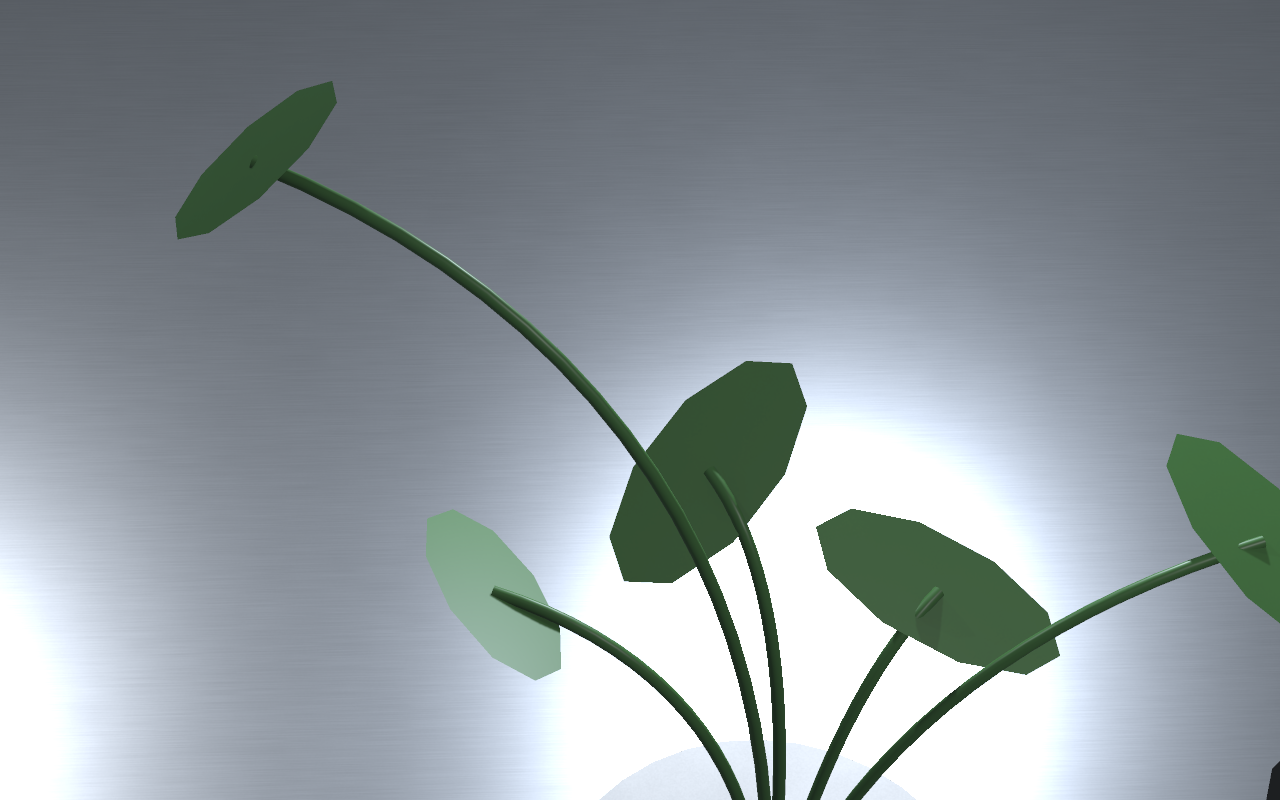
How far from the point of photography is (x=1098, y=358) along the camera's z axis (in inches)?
55.07

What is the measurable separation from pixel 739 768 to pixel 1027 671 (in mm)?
146

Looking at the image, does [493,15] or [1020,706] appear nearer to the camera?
[1020,706]

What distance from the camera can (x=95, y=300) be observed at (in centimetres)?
138.3

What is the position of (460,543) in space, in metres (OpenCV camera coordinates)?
(-0.054, 0.043, 0.991)

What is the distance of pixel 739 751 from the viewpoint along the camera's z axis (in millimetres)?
1117

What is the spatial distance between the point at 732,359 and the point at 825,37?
0.632 ft

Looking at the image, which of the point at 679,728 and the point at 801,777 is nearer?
the point at 801,777

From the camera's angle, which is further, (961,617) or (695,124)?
(695,124)

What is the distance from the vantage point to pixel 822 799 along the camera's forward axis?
110.8 centimetres

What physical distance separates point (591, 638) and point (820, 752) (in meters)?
0.172

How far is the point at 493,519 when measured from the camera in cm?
132.9

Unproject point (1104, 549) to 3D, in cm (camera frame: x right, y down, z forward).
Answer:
(18.8, 6.0, 133.9)

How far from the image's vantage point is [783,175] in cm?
144.9

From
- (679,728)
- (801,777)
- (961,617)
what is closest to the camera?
(961,617)

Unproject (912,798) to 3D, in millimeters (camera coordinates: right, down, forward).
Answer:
(91, 134, 1110)

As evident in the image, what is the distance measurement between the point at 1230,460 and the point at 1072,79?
0.516 meters

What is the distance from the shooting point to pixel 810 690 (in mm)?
1290

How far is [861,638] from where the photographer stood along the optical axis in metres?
1.306

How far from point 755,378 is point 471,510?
0.374m

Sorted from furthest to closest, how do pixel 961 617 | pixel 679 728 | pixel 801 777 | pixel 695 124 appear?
pixel 695 124 > pixel 679 728 > pixel 801 777 > pixel 961 617

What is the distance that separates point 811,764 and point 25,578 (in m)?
0.353

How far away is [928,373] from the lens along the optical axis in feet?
4.554
